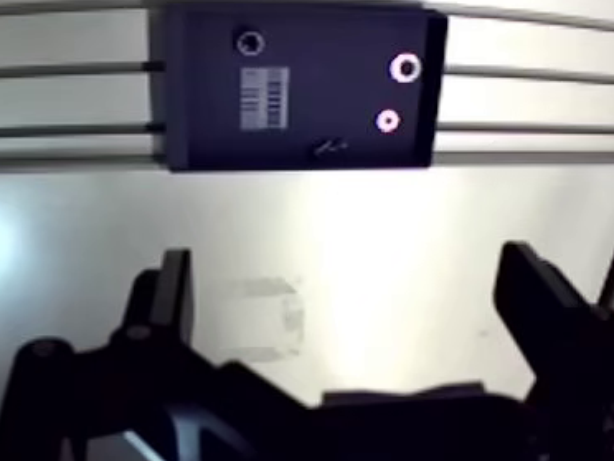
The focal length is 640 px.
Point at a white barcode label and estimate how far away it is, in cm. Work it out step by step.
Location: (264, 81)
Endpoints: (264, 68), (264, 129)
Size in the image = 129 − 68 = 61 px
True size ≈ 4.8 cm
Distance = focal length × true size ÷ size in the image = 640 × 4.8 ÷ 61 = 50.4 cm
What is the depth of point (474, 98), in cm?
50.4
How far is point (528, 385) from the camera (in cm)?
64.7
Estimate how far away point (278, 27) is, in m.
0.462
